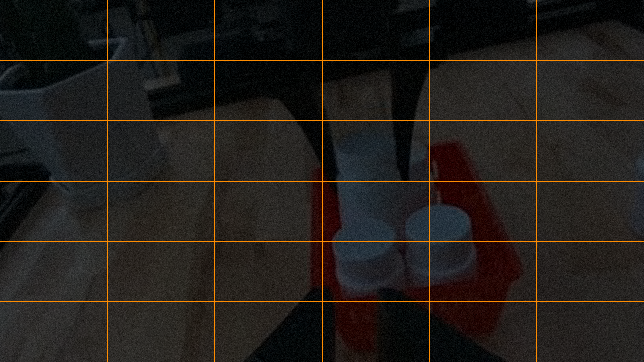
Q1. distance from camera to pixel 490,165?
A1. 45.4cm.

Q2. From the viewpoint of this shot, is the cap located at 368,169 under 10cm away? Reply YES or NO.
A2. NO.

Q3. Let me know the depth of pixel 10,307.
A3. Somewhere near 42.5cm.

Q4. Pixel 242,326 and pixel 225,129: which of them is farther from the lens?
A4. Pixel 225,129, I'd say.

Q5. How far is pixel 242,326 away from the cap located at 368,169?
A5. It comes to 14.7cm.

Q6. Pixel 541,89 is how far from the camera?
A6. It's 54.8cm away.

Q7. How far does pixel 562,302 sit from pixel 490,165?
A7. My estimate is 16.5cm.

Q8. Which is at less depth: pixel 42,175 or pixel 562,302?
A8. It's pixel 562,302.

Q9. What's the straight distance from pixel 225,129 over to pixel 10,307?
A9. About 30.6cm.

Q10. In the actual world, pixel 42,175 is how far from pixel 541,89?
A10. About 56.4cm.

